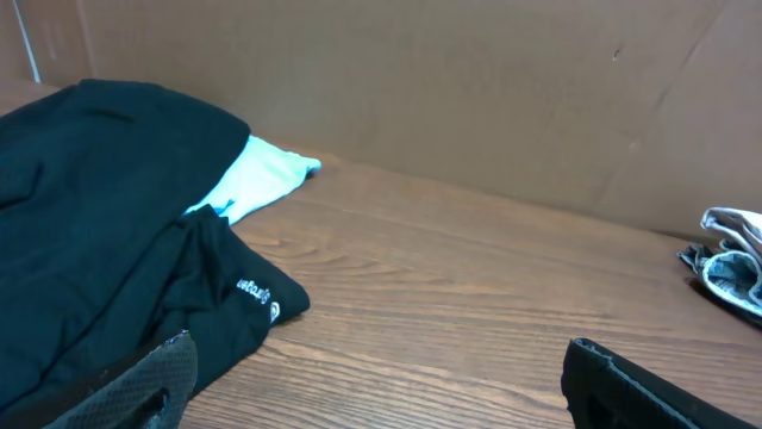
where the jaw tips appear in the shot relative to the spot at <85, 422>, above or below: above
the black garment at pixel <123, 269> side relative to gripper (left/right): left
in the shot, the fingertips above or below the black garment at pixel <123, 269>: below
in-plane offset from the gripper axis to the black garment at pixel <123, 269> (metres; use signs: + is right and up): (-0.191, -0.088)
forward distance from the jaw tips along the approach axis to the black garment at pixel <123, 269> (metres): 0.165
